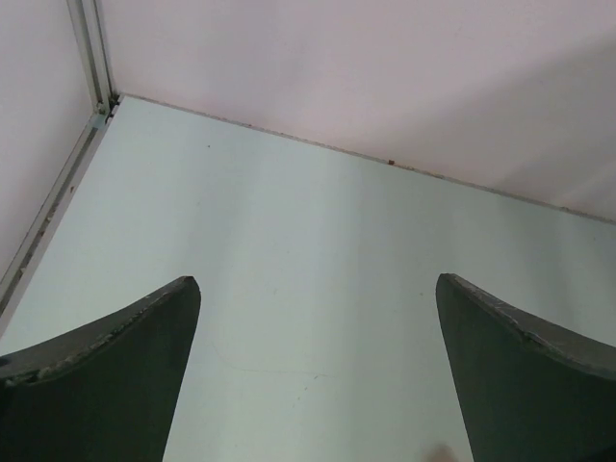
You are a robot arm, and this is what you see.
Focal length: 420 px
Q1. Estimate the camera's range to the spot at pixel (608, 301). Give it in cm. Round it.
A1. Maybe 73 centimeters.

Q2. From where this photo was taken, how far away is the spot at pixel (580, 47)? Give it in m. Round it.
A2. It's about 0.55 meters away.

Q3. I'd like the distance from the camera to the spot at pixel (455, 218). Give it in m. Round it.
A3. The spot at pixel (455, 218) sits about 0.74 meters away.

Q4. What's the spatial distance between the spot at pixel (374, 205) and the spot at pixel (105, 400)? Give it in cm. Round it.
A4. Around 64 centimeters, point to point.

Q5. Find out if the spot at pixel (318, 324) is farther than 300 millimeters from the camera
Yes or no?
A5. Yes

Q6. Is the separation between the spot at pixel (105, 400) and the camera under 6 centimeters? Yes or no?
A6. No

